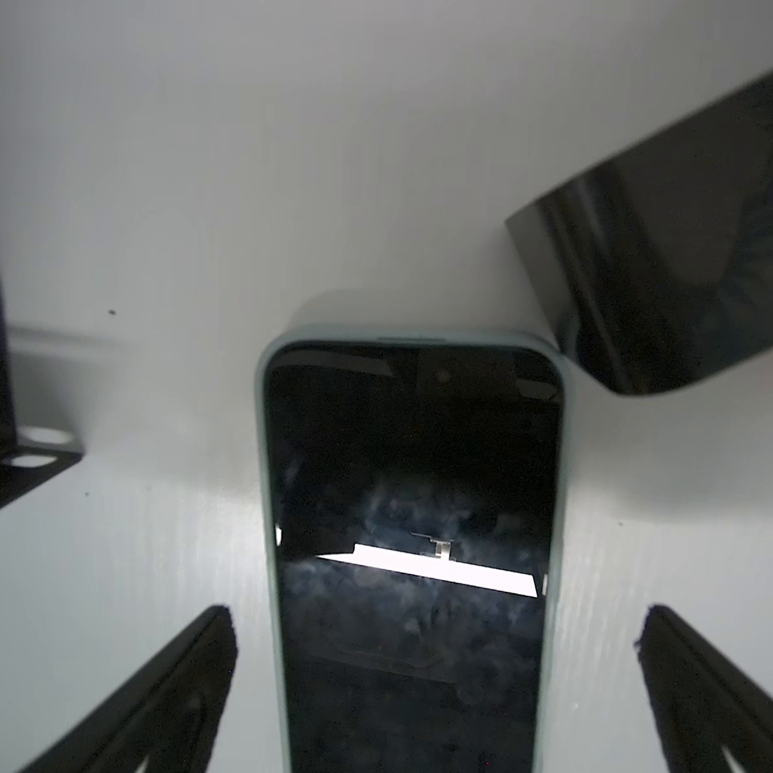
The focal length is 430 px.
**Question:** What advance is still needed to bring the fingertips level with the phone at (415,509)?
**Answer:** It's 1.9 cm.

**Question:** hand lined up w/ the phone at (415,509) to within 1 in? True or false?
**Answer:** true

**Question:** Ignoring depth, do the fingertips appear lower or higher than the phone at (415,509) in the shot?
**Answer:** In the shot, the fingertips appear lower than the phone at (415,509).

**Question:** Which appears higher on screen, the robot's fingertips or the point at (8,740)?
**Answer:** In the picture, the robot's fingertips appear higher than the point at (8,740).

